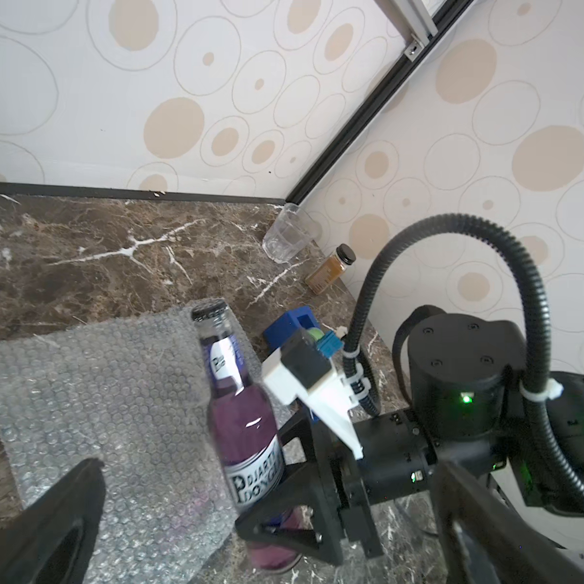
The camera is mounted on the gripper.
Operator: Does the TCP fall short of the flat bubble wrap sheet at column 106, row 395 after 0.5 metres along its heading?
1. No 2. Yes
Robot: 1.
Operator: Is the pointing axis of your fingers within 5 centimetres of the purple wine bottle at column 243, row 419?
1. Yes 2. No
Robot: 2.
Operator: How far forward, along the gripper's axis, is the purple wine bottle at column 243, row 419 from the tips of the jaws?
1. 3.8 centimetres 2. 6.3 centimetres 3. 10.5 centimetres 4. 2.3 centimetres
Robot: 3.
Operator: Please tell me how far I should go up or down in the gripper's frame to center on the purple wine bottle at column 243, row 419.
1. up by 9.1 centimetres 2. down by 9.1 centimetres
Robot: 2.
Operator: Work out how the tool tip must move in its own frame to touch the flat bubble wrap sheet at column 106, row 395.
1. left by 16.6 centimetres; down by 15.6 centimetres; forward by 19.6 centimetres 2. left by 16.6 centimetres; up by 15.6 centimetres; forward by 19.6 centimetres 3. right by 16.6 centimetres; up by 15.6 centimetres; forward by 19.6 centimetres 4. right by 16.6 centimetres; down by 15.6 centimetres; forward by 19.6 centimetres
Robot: 1.
